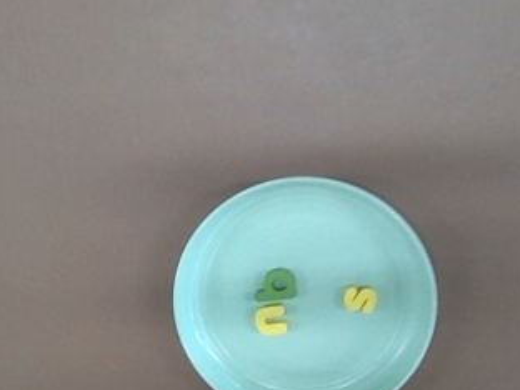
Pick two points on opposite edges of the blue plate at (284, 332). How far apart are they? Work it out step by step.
Physical span ≈ 19.9 cm
Opposite edges: (174, 300), (435, 300)
Span in the image = 435 - 174 = 261 px
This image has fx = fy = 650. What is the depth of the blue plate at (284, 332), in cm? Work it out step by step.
Distance = focal length · physical span / span in the image = 650 · 19.9 / 261 = 49.6 cm
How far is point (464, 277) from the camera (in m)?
0.494
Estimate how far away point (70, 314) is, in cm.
54.7
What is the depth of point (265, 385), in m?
0.527
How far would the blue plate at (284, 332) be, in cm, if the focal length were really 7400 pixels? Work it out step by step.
Distance = focal length · physical span / span in the image = 7400 · 19.9 / 261 = 564.2 cm
